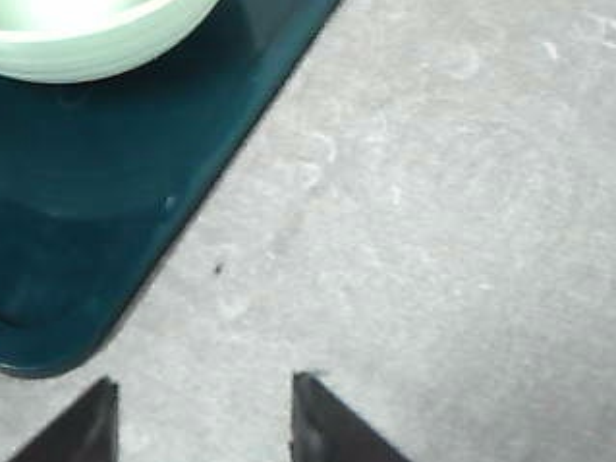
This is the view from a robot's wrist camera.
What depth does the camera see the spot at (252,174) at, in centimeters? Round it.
Roughly 30 centimeters
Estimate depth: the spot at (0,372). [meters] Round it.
Roughly 0.26 meters
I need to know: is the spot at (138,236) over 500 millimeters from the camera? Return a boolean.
False
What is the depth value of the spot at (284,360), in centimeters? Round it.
Roughly 27 centimeters
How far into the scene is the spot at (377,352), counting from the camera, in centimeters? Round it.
Roughly 27 centimeters
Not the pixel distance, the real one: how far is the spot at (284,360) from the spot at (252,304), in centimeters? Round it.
Roughly 2 centimeters
